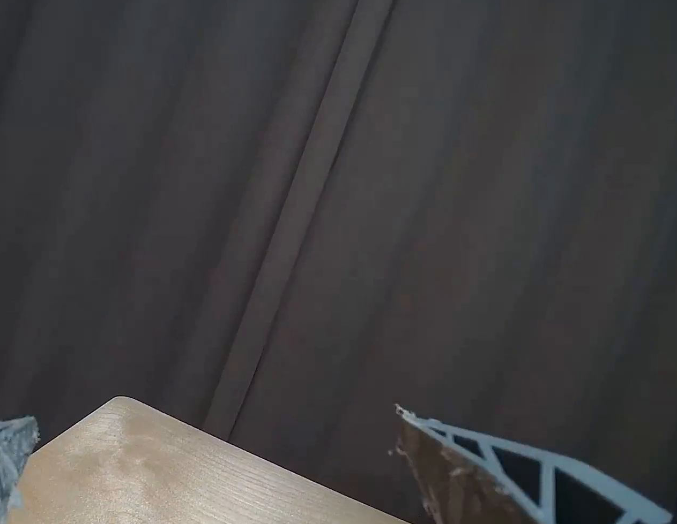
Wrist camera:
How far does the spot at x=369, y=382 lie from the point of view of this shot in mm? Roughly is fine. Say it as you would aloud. One thousand sixty-eight millimetres.
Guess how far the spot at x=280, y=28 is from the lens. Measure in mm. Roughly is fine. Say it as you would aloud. One thousand thirty-six millimetres.
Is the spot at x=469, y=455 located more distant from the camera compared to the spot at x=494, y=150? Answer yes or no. No.
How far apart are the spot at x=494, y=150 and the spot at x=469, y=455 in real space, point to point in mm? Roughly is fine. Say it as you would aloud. One thousand twenty-two millimetres.
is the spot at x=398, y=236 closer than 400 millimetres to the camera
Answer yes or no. No.
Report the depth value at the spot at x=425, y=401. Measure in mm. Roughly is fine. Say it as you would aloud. One thousand sixty-six millimetres.
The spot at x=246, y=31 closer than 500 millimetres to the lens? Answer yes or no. No.
